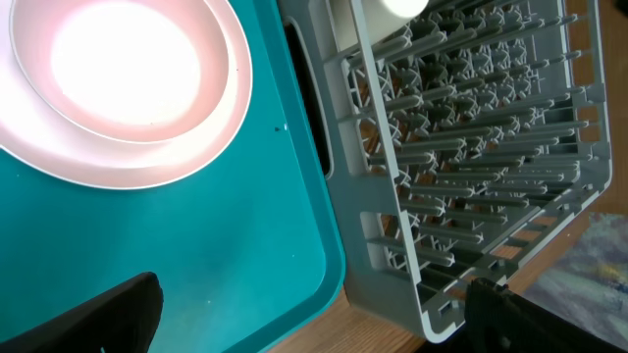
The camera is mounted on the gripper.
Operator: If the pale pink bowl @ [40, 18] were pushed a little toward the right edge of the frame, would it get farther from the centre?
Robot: No
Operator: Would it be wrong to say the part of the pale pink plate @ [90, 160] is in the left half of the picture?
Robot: No
